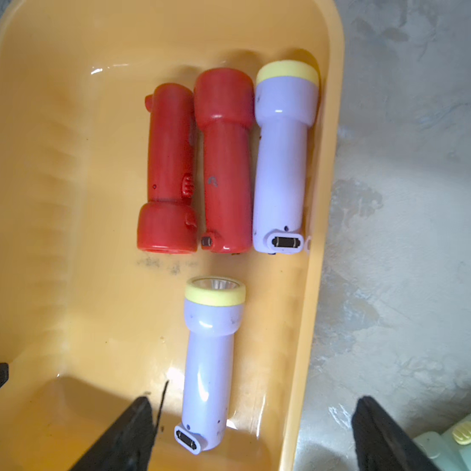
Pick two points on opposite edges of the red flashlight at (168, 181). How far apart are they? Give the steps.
True size ≈ 12.2 cm
Opposite edges: (166, 253), (171, 83)
Size in the image = √((171 − 166)² + (253 − 83)²) = 170 px
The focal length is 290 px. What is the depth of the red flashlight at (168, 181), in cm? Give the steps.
Depth = focal length × true size / size in the image = 290 × 12.2 / 170 = 20.8 cm
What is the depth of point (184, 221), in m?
0.219
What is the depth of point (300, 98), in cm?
19.1
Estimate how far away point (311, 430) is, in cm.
23.7
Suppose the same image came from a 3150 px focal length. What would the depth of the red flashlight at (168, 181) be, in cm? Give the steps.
Depth = focal length × true size / size in the image = 3150 × 12.2 / 170 = 226.1 cm
